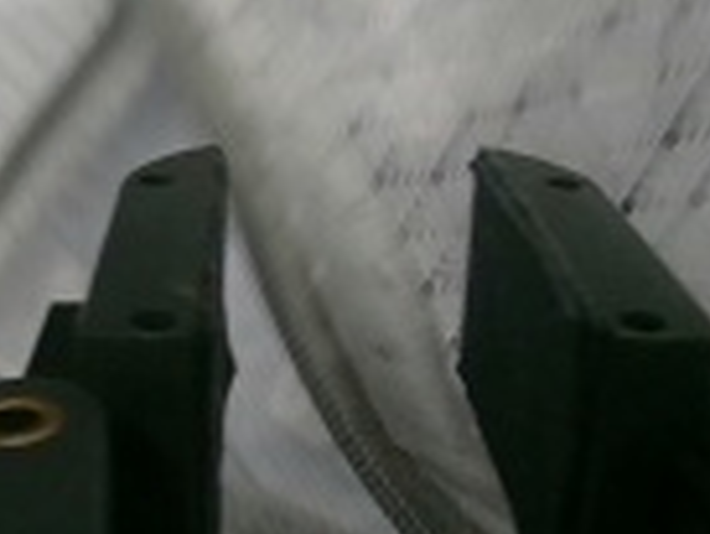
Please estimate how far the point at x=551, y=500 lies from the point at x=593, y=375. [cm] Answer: 0.9 centimeters
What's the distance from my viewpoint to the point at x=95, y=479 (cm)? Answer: 6.5 centimeters
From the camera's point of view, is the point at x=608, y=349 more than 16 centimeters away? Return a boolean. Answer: false
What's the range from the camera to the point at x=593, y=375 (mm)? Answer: 76 millimeters
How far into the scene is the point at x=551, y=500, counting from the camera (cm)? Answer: 7.9 centimeters
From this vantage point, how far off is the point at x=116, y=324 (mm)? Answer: 76 millimeters
